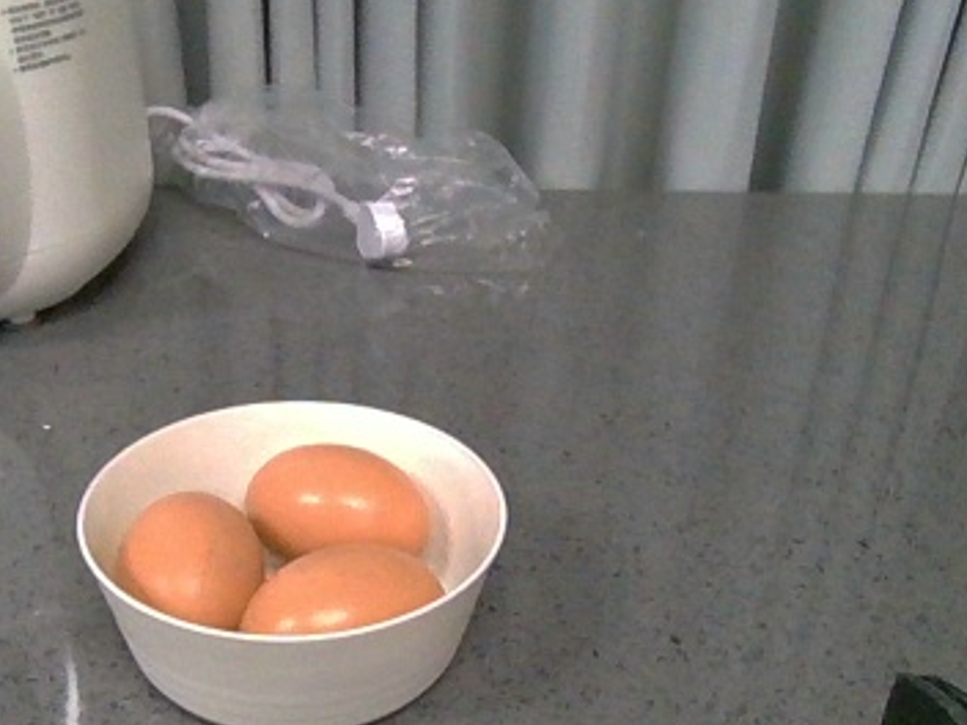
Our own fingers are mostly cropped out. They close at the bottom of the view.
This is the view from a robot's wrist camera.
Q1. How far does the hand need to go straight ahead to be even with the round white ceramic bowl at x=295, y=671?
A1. 13.3 centimeters

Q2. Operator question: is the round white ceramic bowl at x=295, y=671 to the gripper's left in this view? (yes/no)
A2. yes

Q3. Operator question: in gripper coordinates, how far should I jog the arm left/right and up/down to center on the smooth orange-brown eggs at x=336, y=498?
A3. 0.6 centimeters left / 10.2 centimeters down

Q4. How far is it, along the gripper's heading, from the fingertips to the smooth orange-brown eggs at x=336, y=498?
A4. 19.9 centimeters

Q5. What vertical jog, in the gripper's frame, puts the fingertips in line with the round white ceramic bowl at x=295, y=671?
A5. 11.1 centimeters down

